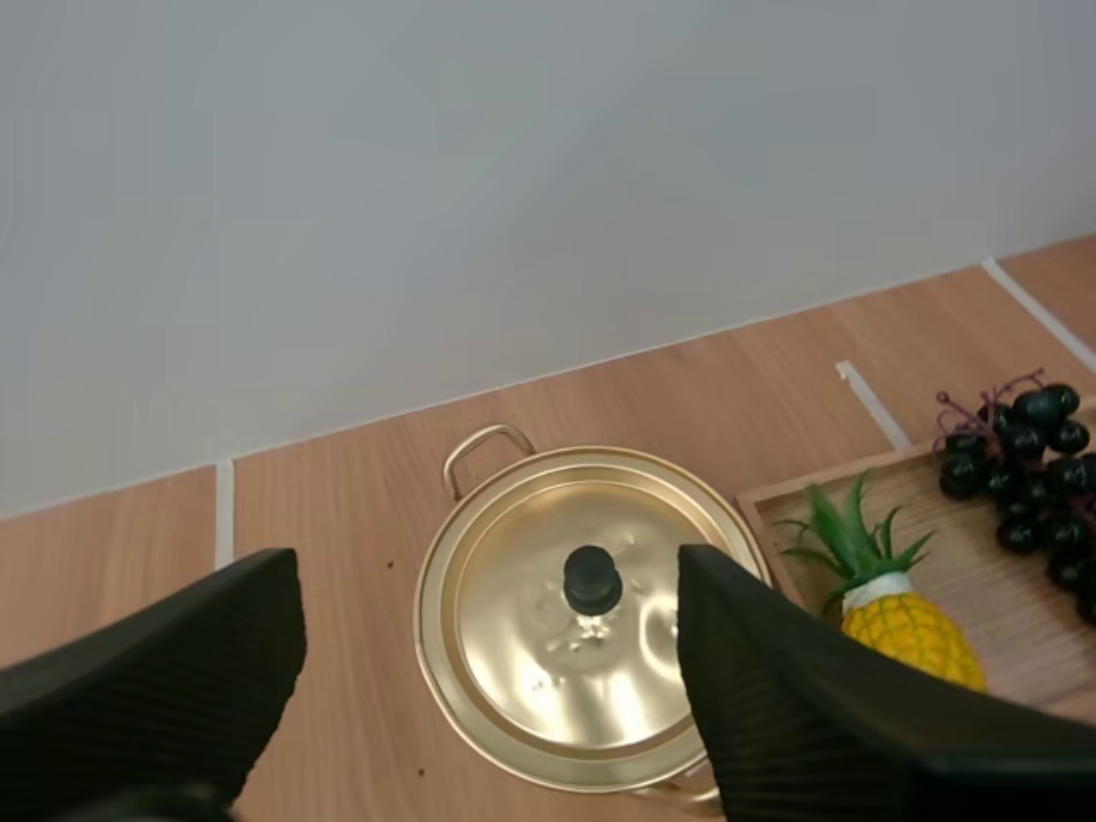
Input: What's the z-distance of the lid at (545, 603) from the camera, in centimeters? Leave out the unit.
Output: 31.6
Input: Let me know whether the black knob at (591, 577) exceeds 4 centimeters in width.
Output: no
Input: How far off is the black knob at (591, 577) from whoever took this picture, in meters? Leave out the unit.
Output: 0.297
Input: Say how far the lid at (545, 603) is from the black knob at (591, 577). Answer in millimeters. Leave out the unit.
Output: 33
